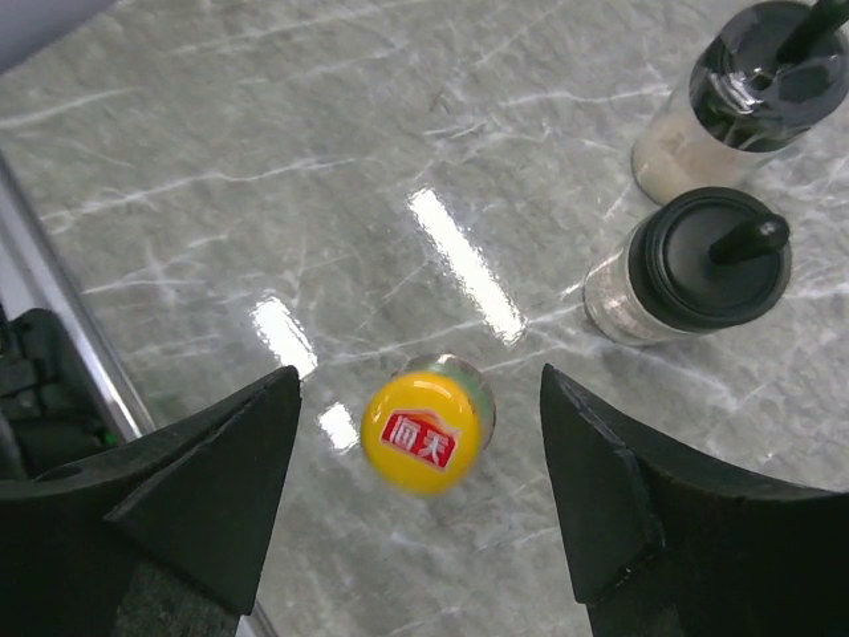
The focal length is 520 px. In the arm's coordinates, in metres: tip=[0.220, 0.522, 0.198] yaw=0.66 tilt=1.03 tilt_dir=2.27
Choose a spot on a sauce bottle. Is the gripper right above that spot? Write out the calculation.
Sauce bottle: pixel (427, 431)
Spot straight below the gripper: (415, 380)
Gap right in the picture ≈ 0.005 m
Gap up in the picture ≈ -0.014 m
Picture right, in the arm's axes = (cos(yaw), sin(yaw)) = (cos(0.66), sin(0.66)) = (0.790, 0.613)
Picture up, in the arm's axes = (-sin(yaw), cos(yaw)) = (-0.613, 0.790)
Move = gap right × picture right + gap up × picture up = 0.005 × (0.790, 0.613) + (-0.014) × (-0.613, 0.790) = (0.013, -0.008) m
Goal = tip + move = (0.220, 0.522) + (0.013, -0.008) = (0.233, 0.514) m
Distance to move = √(0.013² + (-0.008)²) = 0.015 m
Lined up (within 0.02 m)? 0.015 < 0.02, so yes
